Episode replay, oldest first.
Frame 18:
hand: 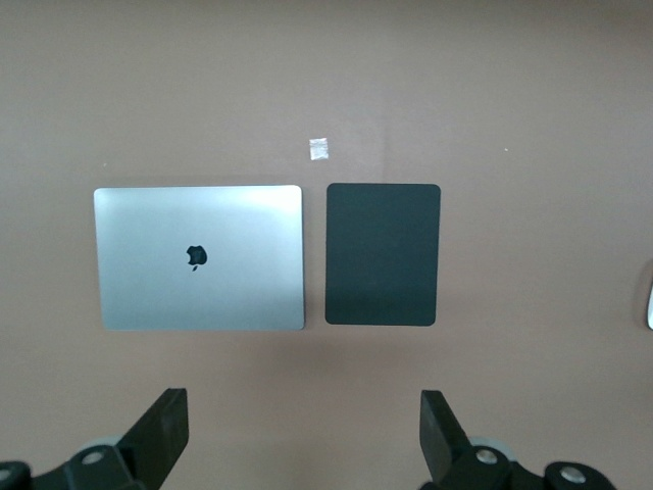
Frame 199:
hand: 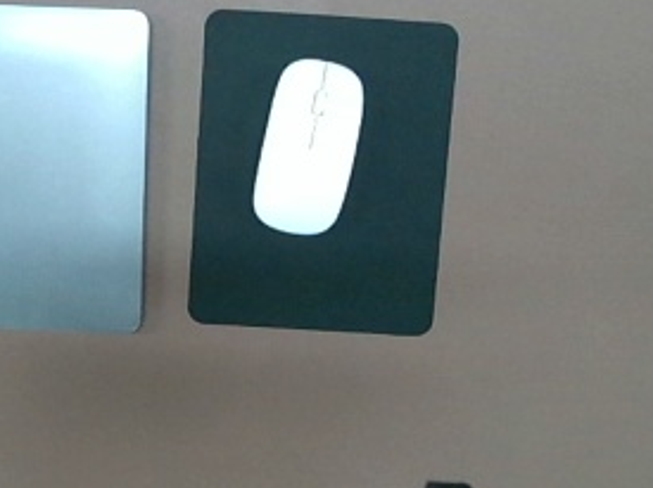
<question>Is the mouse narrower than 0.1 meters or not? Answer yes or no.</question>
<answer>Yes</answer>
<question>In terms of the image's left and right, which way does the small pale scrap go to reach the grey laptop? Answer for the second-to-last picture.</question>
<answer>Left</answer>
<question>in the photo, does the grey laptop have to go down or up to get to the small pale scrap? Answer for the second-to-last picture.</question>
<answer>Up</answer>
